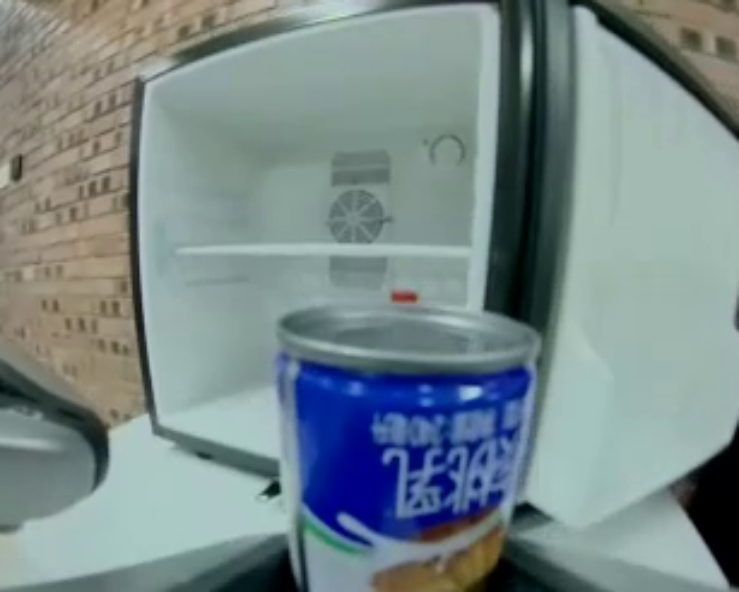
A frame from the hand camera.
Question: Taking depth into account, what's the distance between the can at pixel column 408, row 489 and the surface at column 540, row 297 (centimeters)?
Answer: The distance is about 19.9 centimeters.

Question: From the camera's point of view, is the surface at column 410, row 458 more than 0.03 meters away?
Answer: yes

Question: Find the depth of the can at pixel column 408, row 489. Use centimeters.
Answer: Somewhere near 5.4 centimeters.

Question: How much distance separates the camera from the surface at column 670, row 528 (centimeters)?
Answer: I'd say 26.8 centimeters.

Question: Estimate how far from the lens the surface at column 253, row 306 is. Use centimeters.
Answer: The surface at column 253, row 306 sits about 57.2 centimeters away.

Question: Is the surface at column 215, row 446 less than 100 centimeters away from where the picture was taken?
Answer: yes

